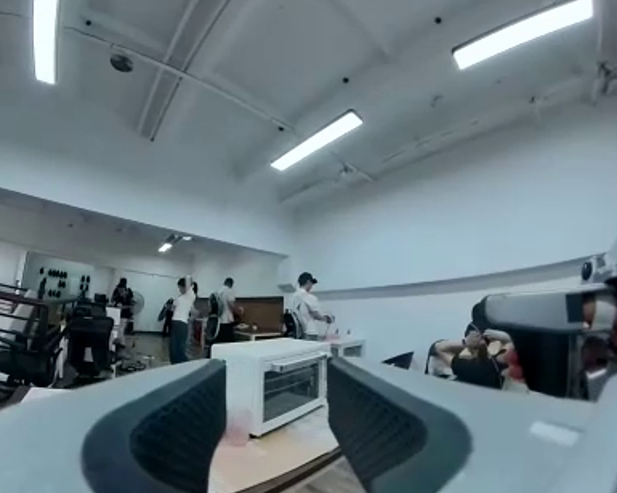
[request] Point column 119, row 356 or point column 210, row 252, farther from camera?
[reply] Point column 210, row 252
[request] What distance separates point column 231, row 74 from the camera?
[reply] Around 211cm
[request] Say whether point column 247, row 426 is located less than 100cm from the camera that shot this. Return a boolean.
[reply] True
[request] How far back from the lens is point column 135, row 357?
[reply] Around 353cm
